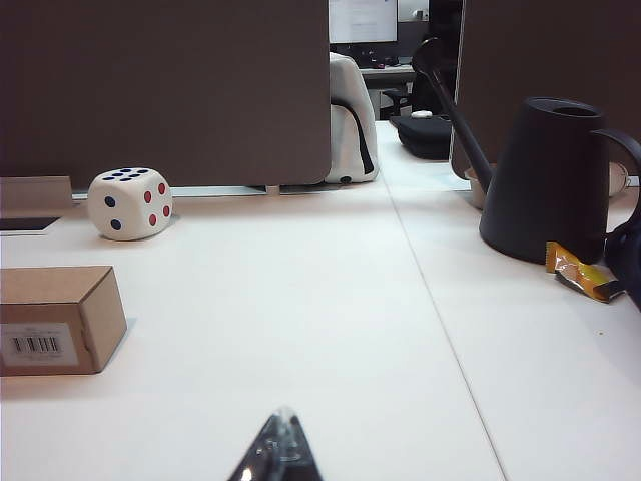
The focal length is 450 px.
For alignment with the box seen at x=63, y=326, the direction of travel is left.
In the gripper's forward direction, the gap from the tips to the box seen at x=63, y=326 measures 20 cm.
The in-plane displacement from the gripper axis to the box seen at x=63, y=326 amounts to 20 cm left and 16 cm down.
